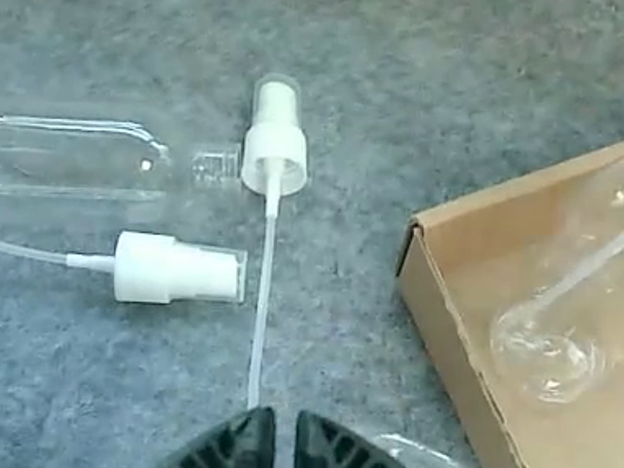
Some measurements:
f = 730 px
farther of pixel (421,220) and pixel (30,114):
pixel (30,114)
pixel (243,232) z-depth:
0.26 m
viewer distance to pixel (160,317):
0.25 m
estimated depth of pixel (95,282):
0.25 m
